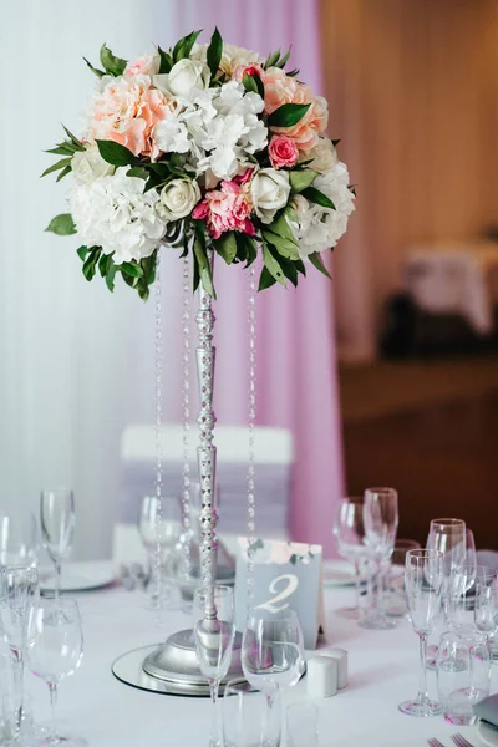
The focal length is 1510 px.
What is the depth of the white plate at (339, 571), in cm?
267.4
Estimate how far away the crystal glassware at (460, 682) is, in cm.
193.0
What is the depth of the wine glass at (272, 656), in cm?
178.6
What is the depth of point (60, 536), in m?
2.45
